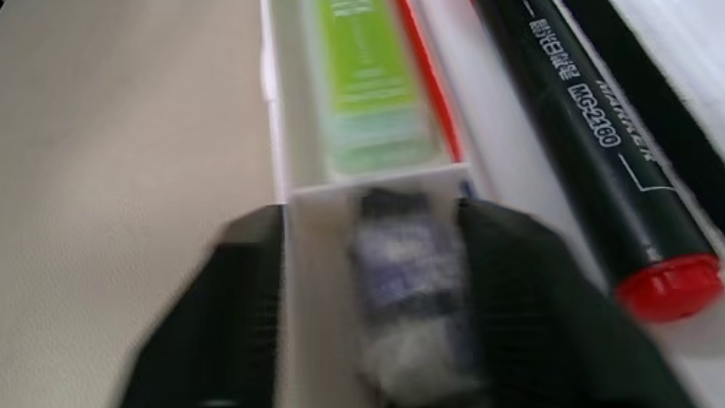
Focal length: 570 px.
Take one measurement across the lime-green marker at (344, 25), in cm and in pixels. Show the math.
Physical span: about 2.4 cm
Edges: (304, 33), (397, 15)
Span in pixels = sqrt((397 - 304)^2 + (33 - 15)^2) = 95 px
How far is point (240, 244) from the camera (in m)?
0.08
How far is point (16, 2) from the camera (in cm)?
20.8
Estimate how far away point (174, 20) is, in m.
0.19
